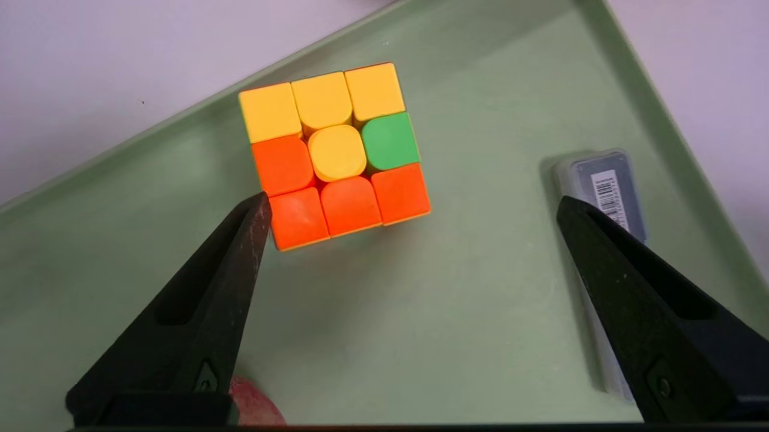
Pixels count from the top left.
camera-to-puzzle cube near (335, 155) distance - 133 mm.
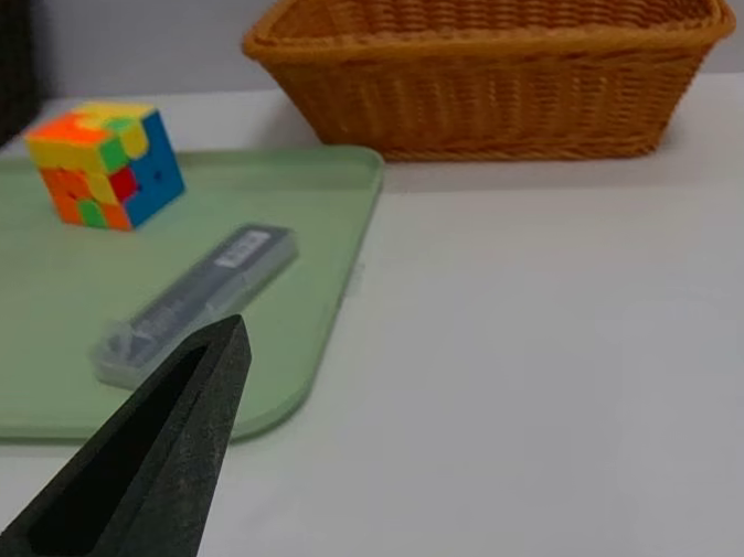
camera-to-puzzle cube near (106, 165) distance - 400 mm.
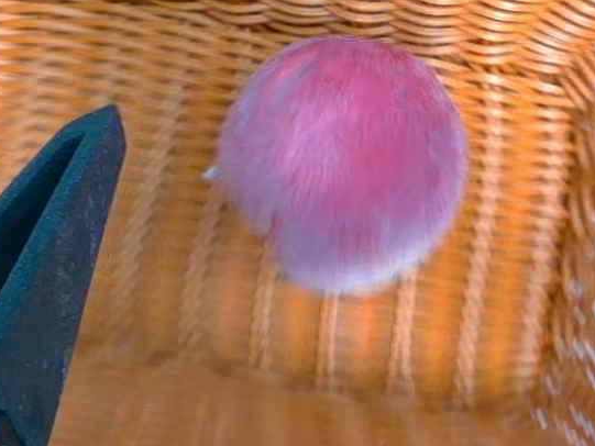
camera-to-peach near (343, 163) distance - 189 mm.
